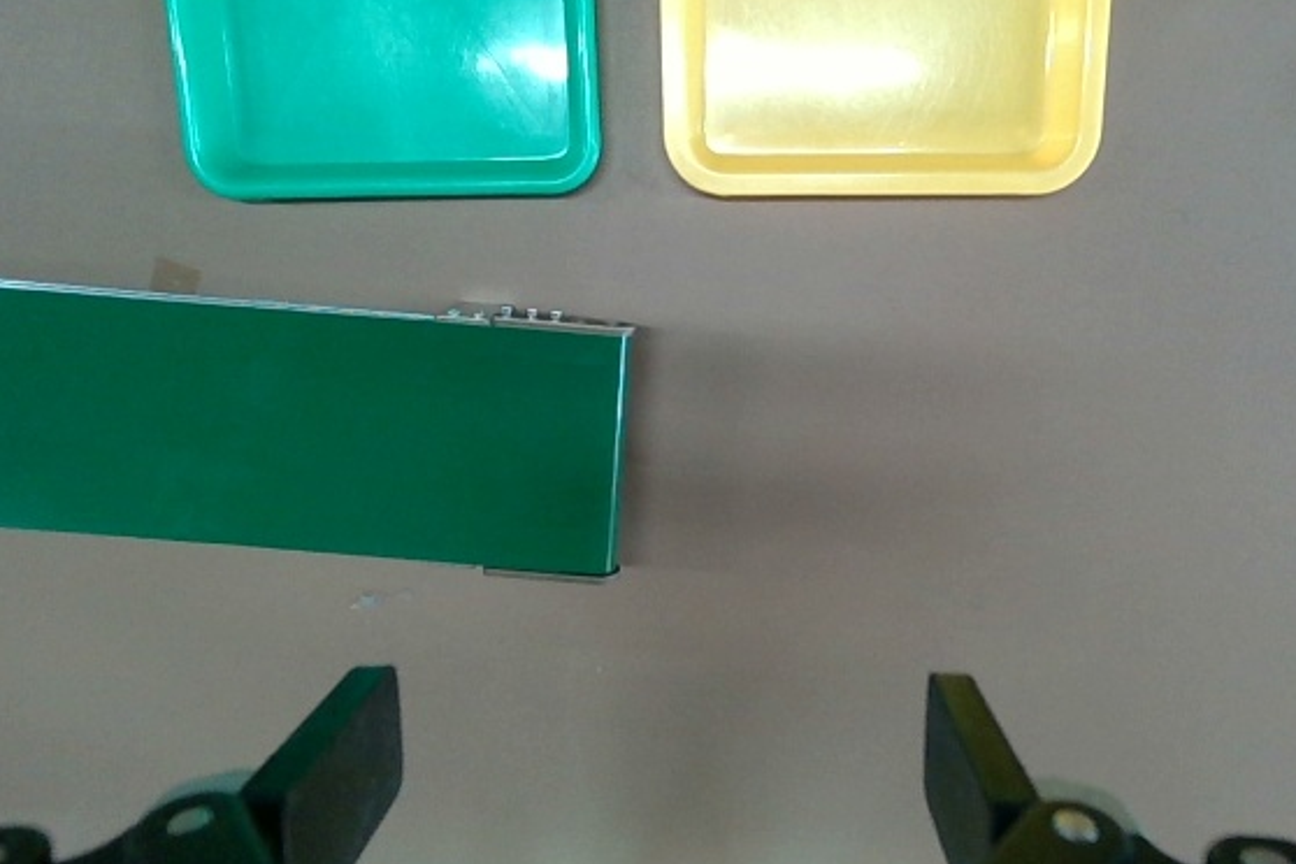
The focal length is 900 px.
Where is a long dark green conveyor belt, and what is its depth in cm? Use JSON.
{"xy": [286, 426], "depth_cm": 52.9}
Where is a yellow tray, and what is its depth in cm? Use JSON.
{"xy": [1097, 42], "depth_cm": 53.2}
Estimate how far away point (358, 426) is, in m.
0.529
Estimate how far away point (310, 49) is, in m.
0.552
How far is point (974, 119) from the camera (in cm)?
56.3
